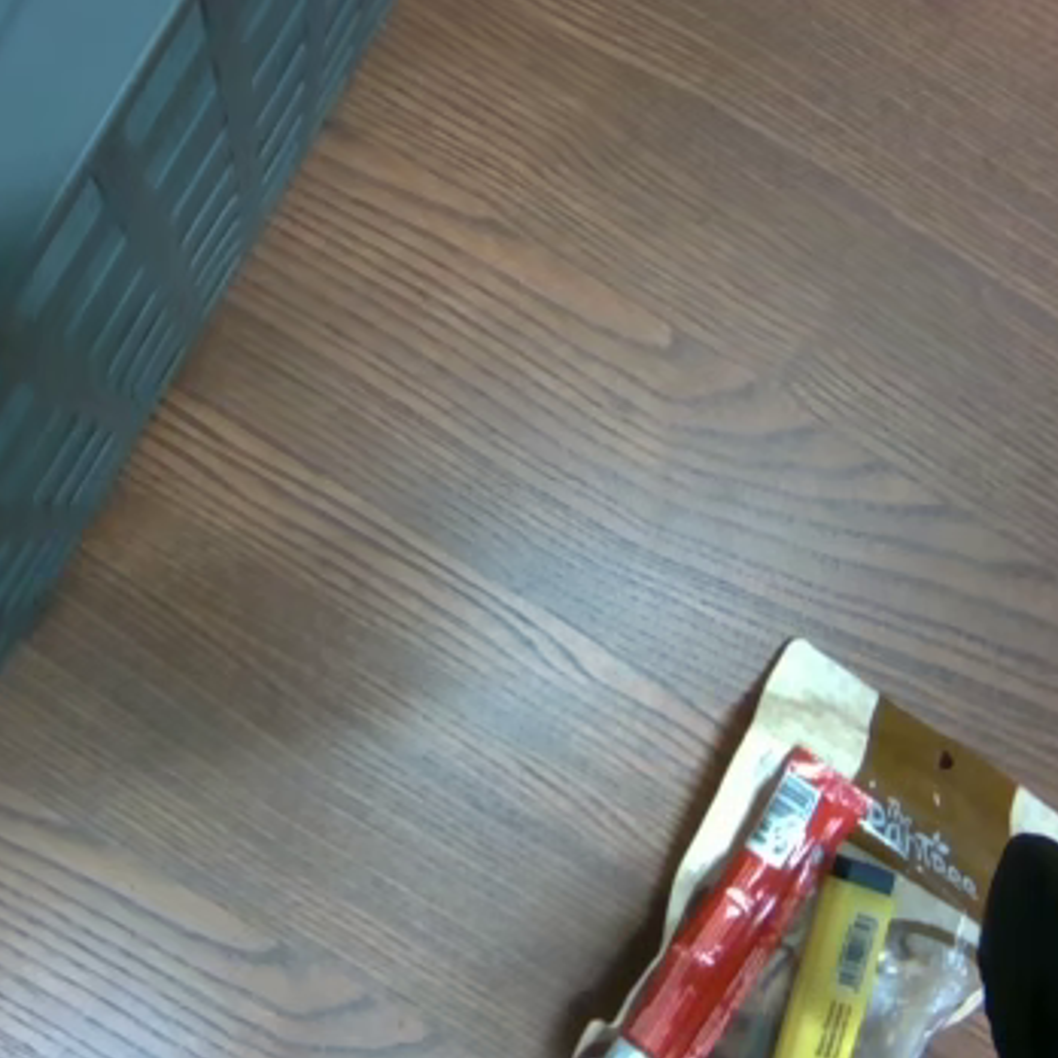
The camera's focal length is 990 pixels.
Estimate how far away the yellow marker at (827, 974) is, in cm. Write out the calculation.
Actual span ≈ 2.7 cm
Edge pixels: (798, 966), (871, 988)
Apparent span = √((871 - 798)² + (988 - 966)²) = 76 px
Distance = focal length · actual span / apparent span = 990 · 2.7 / 76 = 35.2 cm
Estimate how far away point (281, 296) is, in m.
0.386
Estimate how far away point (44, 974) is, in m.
0.375
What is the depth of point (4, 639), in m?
0.349
